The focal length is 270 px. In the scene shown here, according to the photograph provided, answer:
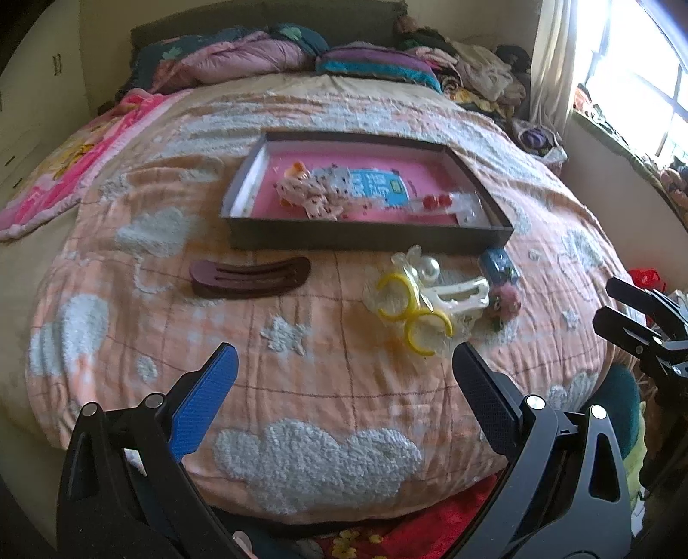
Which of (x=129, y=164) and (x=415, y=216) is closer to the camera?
(x=415, y=216)

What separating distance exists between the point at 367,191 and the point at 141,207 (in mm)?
311

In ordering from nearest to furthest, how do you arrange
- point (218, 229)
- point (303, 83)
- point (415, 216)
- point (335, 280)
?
point (335, 280), point (218, 229), point (415, 216), point (303, 83)

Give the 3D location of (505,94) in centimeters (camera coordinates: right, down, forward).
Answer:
(109.7, -121.4, 122.9)

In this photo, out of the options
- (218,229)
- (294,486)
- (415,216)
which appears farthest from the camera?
(415,216)

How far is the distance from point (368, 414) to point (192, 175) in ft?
1.213

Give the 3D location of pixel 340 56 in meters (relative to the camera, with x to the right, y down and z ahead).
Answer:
(-0.011, -1.004, 0.917)

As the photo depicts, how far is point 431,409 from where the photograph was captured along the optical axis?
17.5 cm

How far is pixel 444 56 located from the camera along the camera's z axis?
3.848 feet

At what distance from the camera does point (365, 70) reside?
3.111 ft

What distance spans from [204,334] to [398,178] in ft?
1.000

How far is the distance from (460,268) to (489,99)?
1770 mm

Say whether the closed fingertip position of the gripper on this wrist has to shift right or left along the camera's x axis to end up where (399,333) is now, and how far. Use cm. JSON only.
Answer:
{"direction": "right", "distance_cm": 4.6}

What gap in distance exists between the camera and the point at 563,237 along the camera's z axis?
1.057 ft

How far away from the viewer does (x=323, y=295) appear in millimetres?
222

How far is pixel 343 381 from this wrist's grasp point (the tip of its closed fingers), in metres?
0.068

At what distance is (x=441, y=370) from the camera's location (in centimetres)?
19.2

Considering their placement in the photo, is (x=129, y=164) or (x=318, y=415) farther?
(x=129, y=164)

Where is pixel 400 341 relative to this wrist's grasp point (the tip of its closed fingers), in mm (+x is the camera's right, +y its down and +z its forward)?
(46, 19, 73)

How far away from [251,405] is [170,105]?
1079mm

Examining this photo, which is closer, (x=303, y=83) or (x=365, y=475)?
(x=365, y=475)

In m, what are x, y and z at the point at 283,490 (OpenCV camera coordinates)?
(-0.044, 0.158, 0.141)

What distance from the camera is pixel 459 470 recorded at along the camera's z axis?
0.161 meters

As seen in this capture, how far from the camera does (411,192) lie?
32.5 cm

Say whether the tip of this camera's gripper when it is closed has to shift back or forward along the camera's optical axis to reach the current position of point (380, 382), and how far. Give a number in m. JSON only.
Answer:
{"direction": "forward", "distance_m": 0.053}

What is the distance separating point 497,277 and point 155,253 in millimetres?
351

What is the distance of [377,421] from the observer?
0.551 ft
